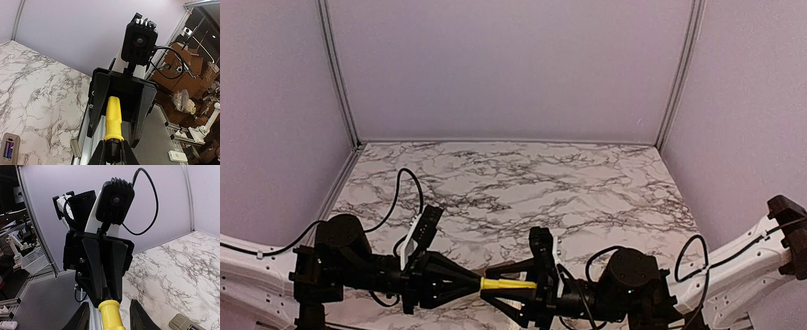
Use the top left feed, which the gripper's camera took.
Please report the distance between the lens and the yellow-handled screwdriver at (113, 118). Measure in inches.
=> The yellow-handled screwdriver at (113, 118) sits about 4.5 inches away.
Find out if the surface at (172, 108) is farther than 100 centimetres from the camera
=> Yep
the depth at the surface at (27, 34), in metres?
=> I'd estimate 0.619 metres.
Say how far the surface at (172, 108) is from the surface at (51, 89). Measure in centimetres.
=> roughly 194.9 centimetres
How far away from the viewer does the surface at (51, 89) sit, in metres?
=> 0.452 metres.
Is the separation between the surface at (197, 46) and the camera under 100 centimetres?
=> Nope
